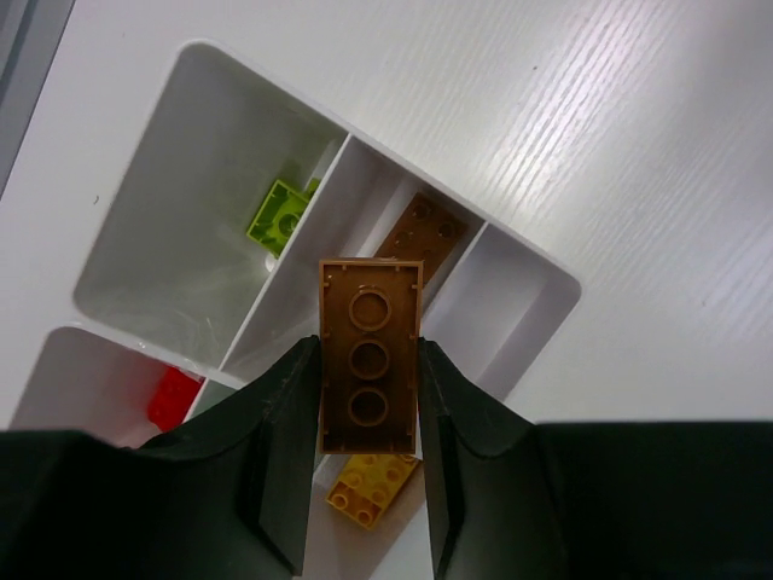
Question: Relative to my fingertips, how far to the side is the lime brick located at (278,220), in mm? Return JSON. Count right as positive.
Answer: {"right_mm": -47}

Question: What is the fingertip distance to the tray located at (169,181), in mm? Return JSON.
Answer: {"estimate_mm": 87}

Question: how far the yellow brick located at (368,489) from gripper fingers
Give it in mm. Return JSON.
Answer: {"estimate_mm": 145}

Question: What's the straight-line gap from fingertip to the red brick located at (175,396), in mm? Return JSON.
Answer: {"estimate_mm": 145}

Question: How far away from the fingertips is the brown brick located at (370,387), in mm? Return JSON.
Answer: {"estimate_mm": 12}

